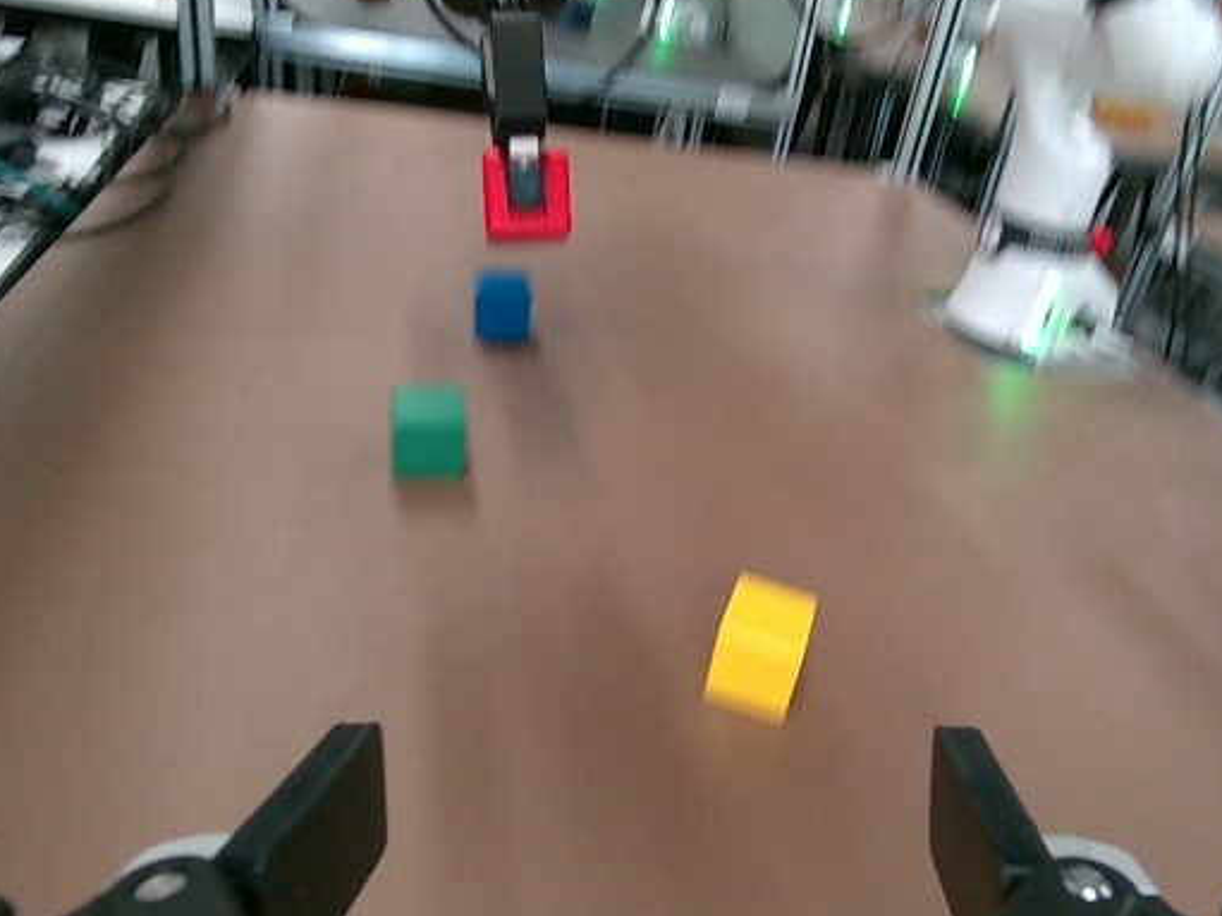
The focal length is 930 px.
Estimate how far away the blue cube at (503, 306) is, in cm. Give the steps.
Real span ≈ 7.1 cm
Endpoints: (503, 269), (503, 345)
Span in the image = 345 - 269 = 76 px
Depth = focal length * real span / span in the image = 930 * 7.1 / 76 = 86.9 cm
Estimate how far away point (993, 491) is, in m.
0.803
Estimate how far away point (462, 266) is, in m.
1.001
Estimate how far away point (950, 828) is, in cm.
13.7
